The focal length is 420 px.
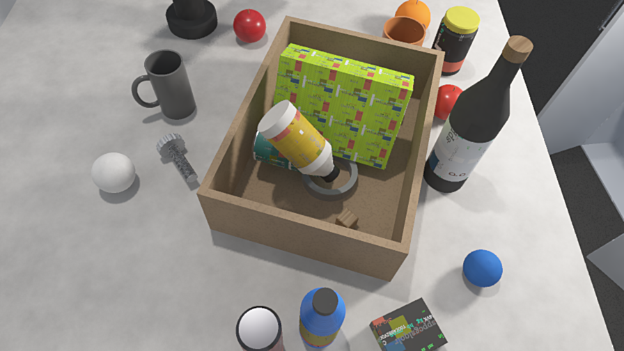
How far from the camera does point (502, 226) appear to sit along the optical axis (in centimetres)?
71.7

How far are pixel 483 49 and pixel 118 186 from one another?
801 millimetres

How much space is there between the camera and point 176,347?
1.957ft

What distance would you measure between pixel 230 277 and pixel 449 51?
59.3cm

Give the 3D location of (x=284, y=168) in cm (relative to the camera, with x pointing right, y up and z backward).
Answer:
(-4.9, 1.2, -75.5)

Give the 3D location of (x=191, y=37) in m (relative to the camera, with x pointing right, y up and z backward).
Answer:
(-0.260, 0.296, -0.912)

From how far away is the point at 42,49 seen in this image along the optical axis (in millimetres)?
887

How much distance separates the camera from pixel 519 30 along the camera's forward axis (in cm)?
231.4

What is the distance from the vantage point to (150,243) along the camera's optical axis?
2.214ft

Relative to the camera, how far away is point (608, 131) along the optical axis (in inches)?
72.40

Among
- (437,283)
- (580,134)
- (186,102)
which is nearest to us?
(437,283)

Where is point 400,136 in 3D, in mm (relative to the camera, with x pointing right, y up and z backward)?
(167, 73, -804)

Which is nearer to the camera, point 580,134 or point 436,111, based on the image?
point 436,111

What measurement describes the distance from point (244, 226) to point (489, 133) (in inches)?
14.96

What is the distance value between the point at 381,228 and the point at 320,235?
0.156m

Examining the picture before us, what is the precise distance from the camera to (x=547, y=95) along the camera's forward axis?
6.800 feet

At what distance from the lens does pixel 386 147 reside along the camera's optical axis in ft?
2.300

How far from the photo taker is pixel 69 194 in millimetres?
714

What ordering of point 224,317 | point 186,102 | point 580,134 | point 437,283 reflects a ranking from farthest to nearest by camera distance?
point 580,134
point 186,102
point 437,283
point 224,317

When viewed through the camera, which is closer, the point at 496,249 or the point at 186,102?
the point at 496,249

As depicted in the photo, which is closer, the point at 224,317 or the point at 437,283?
the point at 224,317

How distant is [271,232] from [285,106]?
0.614ft

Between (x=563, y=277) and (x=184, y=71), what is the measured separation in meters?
0.714
